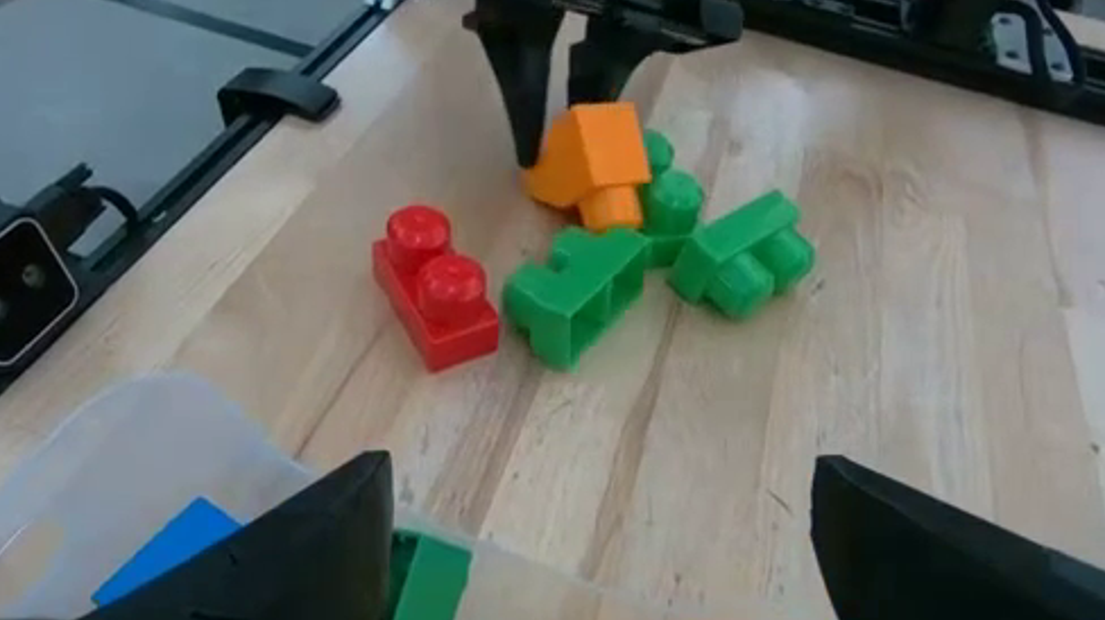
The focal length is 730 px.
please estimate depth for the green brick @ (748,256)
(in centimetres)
About 32.3 cm
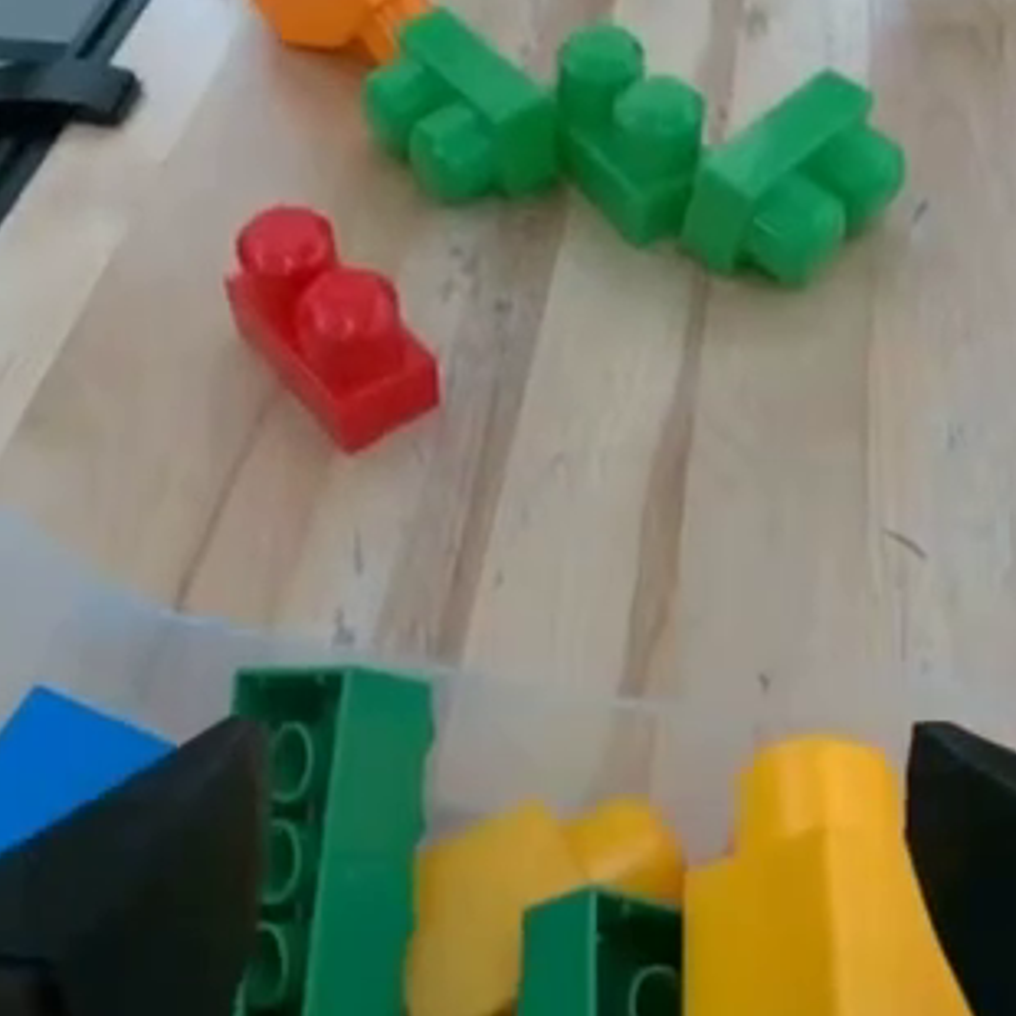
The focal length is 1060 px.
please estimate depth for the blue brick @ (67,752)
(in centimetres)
About 20.2 cm
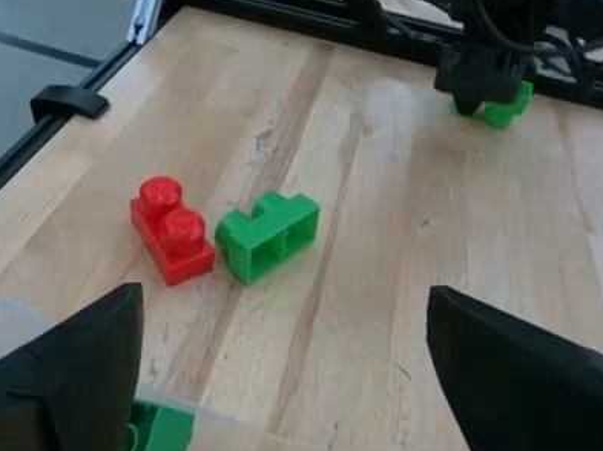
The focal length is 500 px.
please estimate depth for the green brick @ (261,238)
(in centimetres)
About 29.3 cm
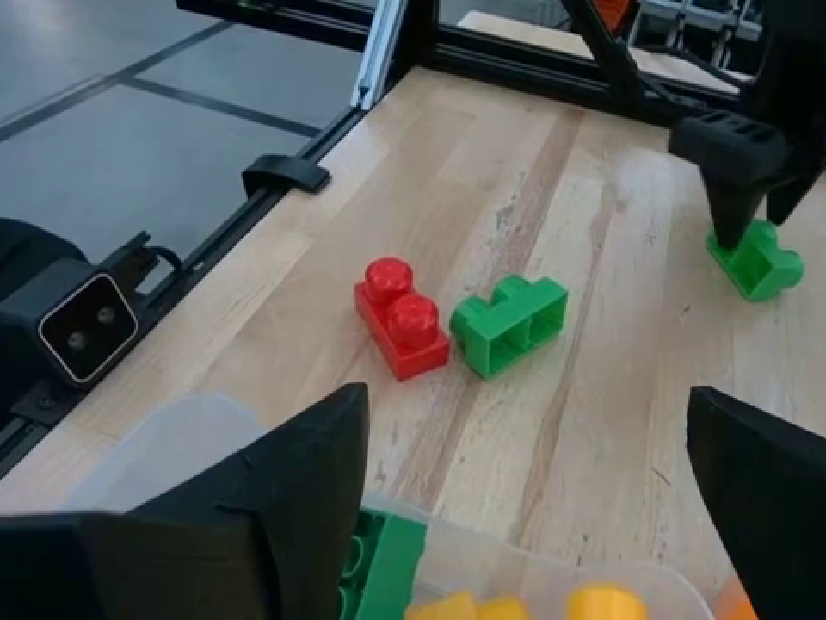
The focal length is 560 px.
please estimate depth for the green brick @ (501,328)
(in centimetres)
About 29.3 cm
